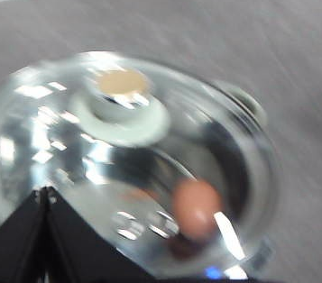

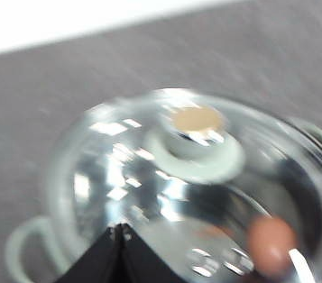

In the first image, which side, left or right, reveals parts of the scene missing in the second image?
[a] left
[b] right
b
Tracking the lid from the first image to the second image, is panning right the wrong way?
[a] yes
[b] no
b
